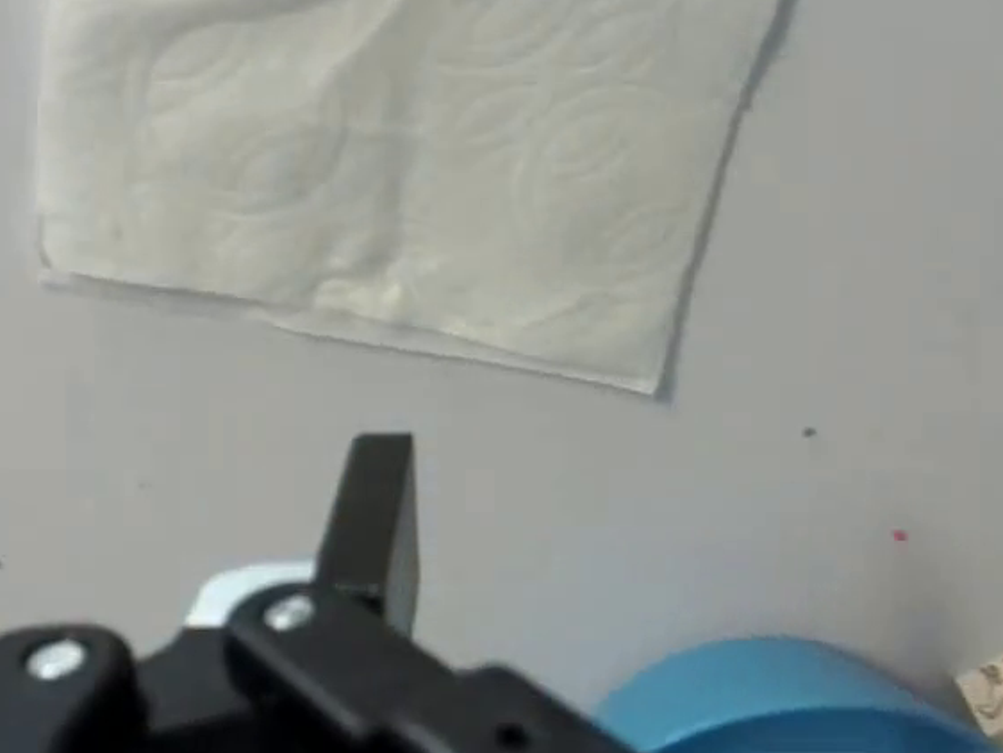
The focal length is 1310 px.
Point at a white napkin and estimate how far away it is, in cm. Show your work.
Pixel: (407, 33)
Endpoints: (51, 1), (718, 165)
Apparent span = √((718 - 51)² + (165 - 1)²) = 687 px
True span ≈ 18.0 cm
Distance = focal length · true span / apparent span = 1310 · 18.0 / 687 = 34.3 cm
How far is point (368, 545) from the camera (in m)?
0.128
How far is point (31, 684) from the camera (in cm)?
10.3
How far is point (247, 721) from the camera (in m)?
0.111
